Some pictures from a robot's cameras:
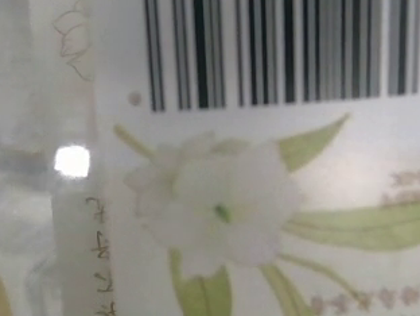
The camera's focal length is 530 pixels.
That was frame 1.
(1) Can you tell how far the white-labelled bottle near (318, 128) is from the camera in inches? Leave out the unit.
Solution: 2
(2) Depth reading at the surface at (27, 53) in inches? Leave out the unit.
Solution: 9
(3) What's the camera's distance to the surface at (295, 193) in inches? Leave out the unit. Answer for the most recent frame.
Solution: 2
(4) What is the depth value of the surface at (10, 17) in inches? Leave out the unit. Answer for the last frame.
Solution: 9
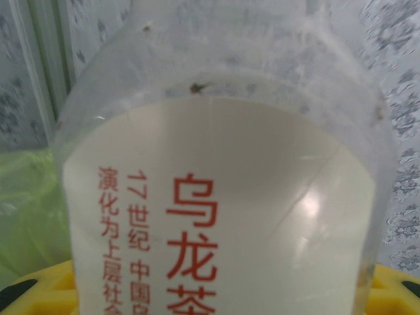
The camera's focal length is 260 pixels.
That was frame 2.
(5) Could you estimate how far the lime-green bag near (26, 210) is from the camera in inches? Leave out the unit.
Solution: 7
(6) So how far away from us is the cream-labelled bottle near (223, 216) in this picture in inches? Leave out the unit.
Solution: 2
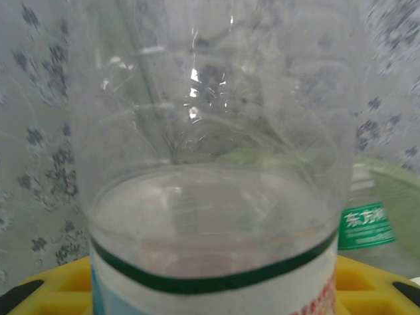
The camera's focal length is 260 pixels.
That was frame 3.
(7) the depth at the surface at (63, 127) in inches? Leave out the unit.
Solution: 9
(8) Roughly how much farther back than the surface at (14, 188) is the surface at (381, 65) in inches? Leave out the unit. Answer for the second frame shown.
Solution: 2
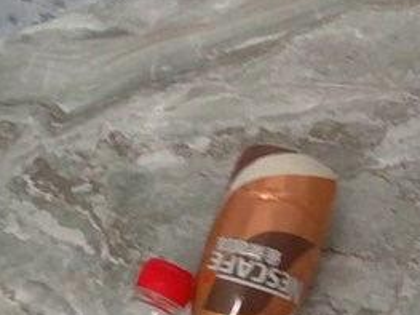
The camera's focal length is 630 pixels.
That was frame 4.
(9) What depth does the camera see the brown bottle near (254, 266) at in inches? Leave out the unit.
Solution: 12
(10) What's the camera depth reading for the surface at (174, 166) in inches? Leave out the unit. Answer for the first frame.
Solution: 2
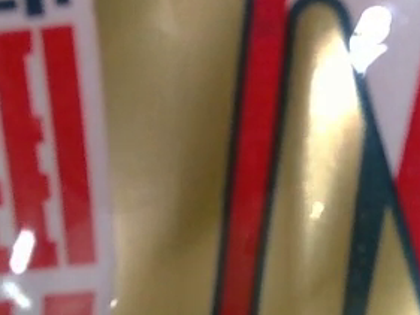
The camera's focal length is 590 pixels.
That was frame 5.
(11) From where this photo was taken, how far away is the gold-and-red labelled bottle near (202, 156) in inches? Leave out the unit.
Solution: 2
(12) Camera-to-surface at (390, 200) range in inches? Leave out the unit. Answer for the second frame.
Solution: 12
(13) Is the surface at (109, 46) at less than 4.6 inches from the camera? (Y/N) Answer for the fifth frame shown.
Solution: Y
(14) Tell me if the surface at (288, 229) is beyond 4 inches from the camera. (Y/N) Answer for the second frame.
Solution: N
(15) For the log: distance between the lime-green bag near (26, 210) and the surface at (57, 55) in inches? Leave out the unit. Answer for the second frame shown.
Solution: 7
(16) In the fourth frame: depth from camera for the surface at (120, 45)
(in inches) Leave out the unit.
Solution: 21
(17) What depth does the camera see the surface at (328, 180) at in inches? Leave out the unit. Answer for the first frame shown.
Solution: 2
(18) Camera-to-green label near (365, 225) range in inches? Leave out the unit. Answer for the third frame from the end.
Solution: 7
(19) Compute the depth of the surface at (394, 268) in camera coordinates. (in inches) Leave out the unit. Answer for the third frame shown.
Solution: 6
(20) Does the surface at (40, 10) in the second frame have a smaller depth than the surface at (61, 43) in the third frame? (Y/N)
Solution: N
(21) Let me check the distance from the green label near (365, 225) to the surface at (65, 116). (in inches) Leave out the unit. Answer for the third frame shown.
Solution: 10
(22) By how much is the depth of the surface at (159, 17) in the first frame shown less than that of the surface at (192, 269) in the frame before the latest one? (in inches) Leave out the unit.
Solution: 13
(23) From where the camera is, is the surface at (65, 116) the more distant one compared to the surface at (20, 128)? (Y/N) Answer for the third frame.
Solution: Y
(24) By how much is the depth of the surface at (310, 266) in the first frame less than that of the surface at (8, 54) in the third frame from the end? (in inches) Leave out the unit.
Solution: 5
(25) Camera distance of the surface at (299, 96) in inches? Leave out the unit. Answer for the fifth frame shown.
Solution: 2
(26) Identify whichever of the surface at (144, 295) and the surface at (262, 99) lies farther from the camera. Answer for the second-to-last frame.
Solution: surface at (262, 99)
